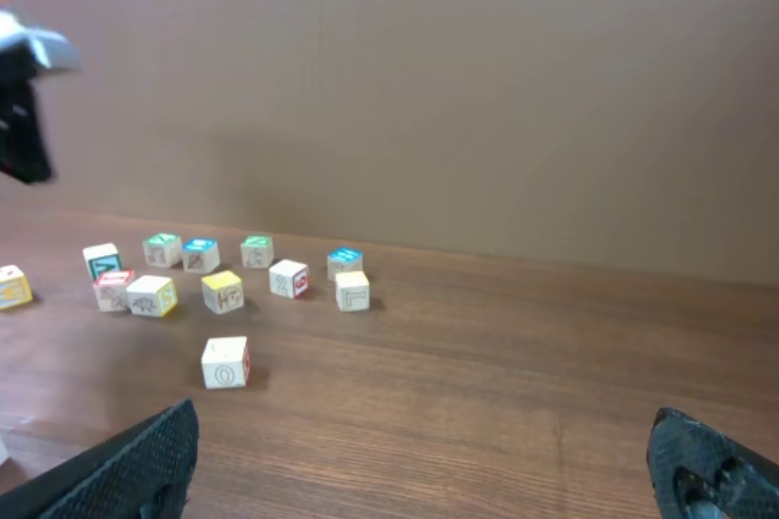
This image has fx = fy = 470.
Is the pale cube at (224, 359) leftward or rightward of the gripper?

Left

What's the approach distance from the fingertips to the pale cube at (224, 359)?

~22.1 centimeters

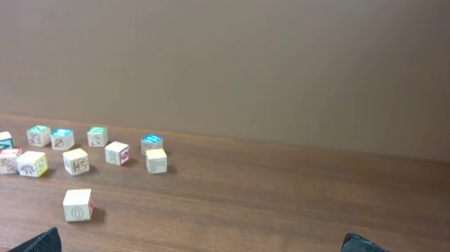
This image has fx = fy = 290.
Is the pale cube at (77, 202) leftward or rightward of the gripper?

Left

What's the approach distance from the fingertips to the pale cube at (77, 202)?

~22.1 centimeters

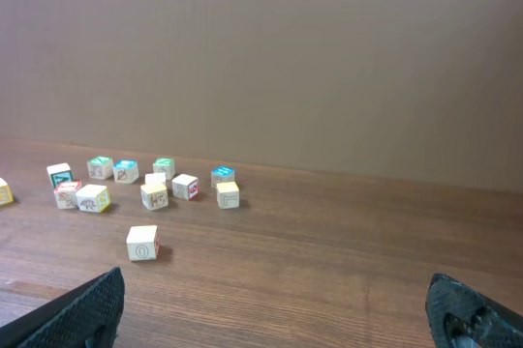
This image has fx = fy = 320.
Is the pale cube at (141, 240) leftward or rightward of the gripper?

Left

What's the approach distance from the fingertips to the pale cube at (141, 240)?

~22.1 centimeters

